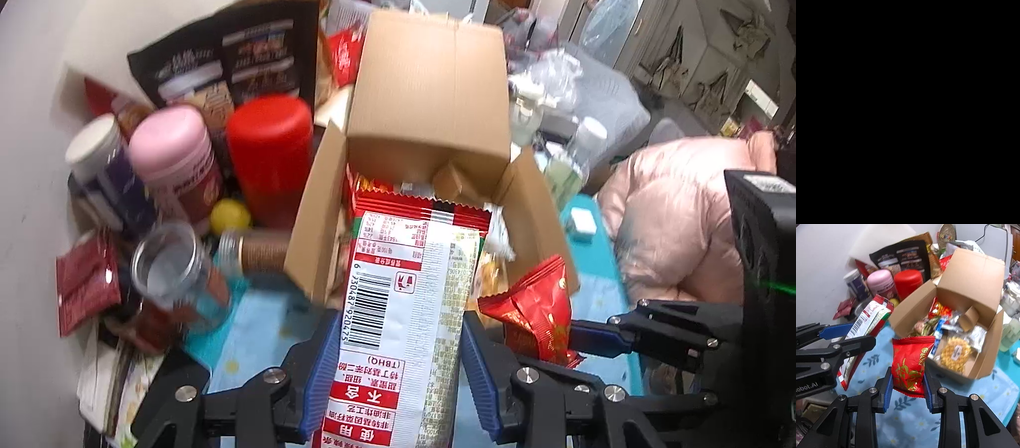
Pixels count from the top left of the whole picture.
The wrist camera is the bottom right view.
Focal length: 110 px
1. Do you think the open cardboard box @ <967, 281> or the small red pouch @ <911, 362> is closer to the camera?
small red pouch
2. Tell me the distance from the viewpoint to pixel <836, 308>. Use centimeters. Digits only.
40.3
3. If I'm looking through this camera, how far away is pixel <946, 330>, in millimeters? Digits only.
322
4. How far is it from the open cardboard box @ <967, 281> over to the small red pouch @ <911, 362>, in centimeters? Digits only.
35.9
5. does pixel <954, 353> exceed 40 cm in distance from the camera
No
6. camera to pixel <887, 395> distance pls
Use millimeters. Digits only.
73
